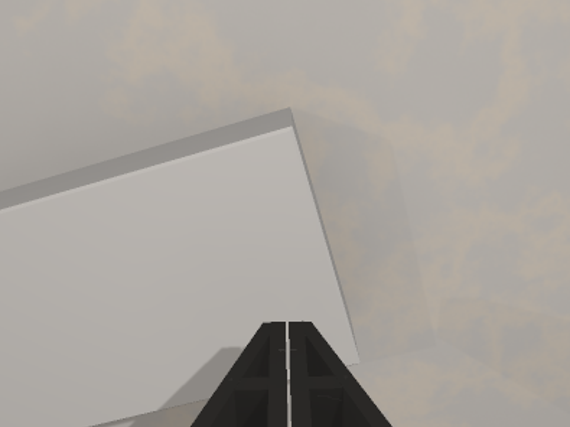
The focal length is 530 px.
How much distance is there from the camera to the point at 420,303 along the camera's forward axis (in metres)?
0.169

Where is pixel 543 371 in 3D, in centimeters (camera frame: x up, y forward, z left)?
(-5.3, 18.0, -8.7)

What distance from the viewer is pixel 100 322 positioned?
14.1 centimetres

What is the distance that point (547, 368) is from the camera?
179mm

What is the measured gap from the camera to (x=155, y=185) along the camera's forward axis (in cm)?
12.7

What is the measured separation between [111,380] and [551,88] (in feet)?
0.479

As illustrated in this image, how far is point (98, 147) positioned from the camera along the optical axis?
0.487 ft

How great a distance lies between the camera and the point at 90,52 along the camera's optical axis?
138 millimetres

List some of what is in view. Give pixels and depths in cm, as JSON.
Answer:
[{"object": "box", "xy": [120, 283], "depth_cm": 13.7}]

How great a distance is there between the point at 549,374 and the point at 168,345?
0.127 meters

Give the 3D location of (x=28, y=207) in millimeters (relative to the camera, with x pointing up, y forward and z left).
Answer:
(2, 129, 63)

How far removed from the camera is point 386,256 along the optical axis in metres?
0.162

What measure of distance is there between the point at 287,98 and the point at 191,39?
3.0 cm

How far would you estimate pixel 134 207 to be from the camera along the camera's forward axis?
0.129 meters
